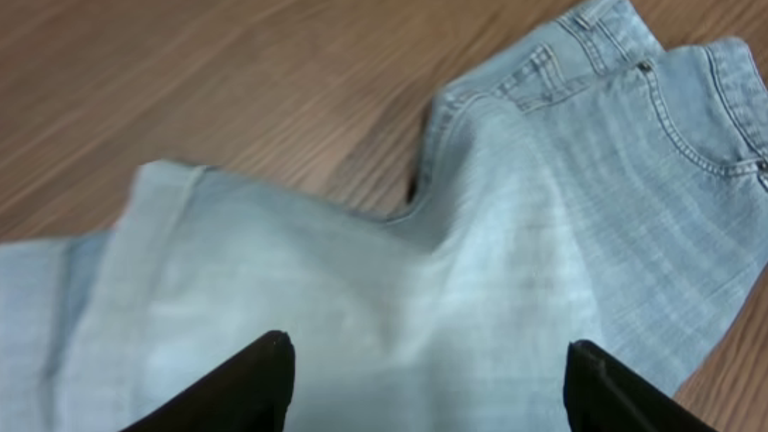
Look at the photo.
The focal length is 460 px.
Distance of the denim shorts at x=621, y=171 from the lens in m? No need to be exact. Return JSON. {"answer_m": 0.31}
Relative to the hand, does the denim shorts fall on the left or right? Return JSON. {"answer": "right"}
